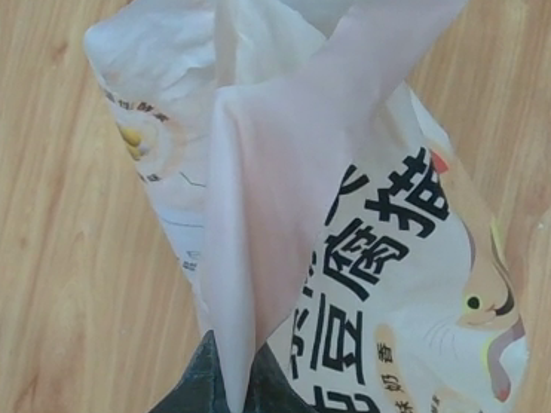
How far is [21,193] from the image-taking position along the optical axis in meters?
0.485

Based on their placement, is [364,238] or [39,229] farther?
[39,229]

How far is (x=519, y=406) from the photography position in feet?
1.102

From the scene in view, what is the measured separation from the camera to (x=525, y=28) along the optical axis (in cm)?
37.7

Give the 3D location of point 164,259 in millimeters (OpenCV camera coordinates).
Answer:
(-76, 36, 429)

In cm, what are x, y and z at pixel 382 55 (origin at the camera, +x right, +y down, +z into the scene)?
(2.2, -3.1, 14.0)

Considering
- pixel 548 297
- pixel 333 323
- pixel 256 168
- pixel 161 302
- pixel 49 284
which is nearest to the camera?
pixel 256 168

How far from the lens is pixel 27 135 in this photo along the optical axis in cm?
49.3

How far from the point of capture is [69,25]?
19.63 inches

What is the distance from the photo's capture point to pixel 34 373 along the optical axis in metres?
0.449

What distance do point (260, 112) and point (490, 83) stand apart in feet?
0.943

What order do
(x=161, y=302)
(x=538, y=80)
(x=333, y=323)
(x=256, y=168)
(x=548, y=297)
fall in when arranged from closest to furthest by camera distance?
(x=256, y=168) → (x=333, y=323) → (x=548, y=297) → (x=538, y=80) → (x=161, y=302)

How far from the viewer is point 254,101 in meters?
0.123

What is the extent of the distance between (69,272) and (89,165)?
7.9 cm

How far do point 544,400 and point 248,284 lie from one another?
0.274 metres

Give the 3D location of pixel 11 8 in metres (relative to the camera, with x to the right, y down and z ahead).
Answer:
(-0.215, -0.160, 0.526)

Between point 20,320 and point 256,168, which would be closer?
point 256,168

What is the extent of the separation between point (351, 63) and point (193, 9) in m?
0.087

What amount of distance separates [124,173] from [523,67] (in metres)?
0.263

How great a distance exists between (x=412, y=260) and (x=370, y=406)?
2.04 inches

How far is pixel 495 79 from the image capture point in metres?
0.377

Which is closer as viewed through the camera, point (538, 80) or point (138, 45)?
point (138, 45)

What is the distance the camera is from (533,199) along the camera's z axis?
0.356 metres
